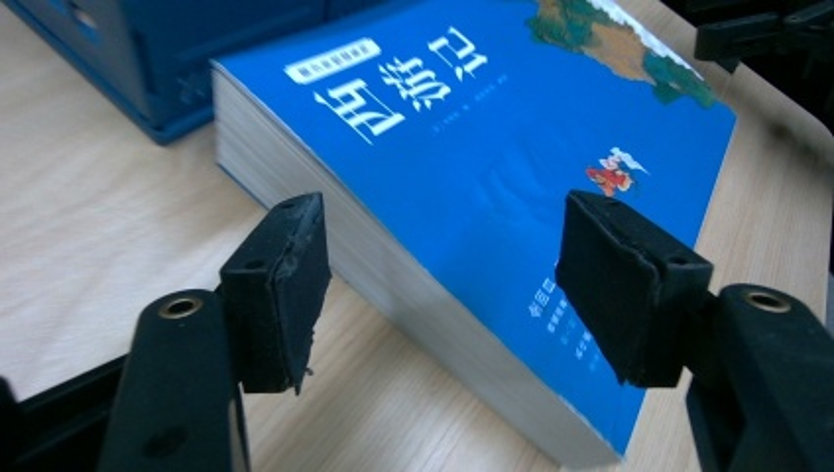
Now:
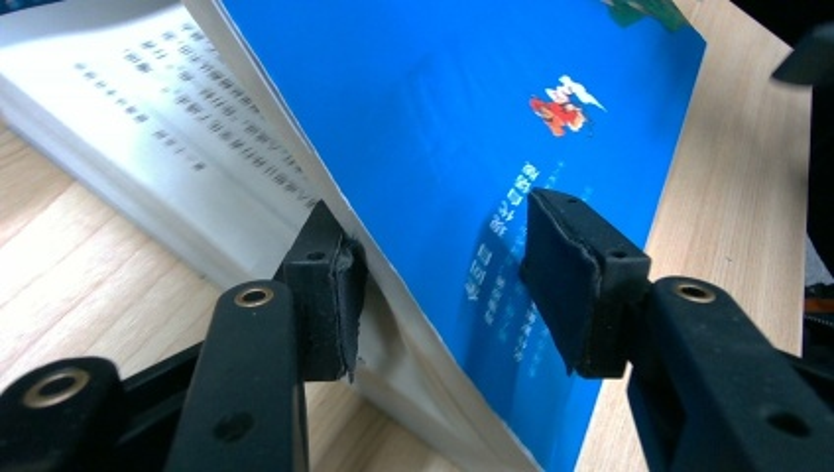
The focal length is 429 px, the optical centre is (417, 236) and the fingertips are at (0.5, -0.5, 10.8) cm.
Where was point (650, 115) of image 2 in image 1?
[687, 176]
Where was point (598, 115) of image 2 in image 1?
[643, 177]
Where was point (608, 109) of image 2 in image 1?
[652, 172]
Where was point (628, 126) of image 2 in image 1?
[670, 187]
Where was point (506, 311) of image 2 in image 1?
[568, 323]
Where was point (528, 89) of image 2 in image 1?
[584, 160]
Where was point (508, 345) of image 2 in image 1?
[570, 347]
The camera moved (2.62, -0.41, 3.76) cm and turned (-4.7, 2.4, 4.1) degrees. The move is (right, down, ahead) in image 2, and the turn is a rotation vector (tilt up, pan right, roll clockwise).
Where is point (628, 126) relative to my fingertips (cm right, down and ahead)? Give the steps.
In image 1: (670, 187)
Lens distortion: small
Without the rotation = (670, 187) rotated by (4.7, -2.4, -4.1) degrees = (644, 135)
Parallax in x = 644 - 628 = 16 px
Pixels from centre = 644 - 417 = 227 px
Depth = (focal length × move right - pixels from centre × move ahead) / parallax = (429 × 2.62 - 227 × 3.76) / 16 = (1123.98 - 853.52) / 16 = 270.46 / 16 = 16.9 cm
Right of the camera = (x - centre x) × depth / focal length = (628 - 417) × 16.9 / 429 = 8.3 cm
Down from the camera = (y - centre y) × depth / focal length = (126 - 236) × 16.9 / 429 = -4.3 cm
Offset = (right, down, depth) - fingertips = (8.3, -4.3, 16.9) - (0.5, -0.5, 10.8) = (7.8, -3.8, 6.1) cm
Would the fingertips close on that exact spot? no
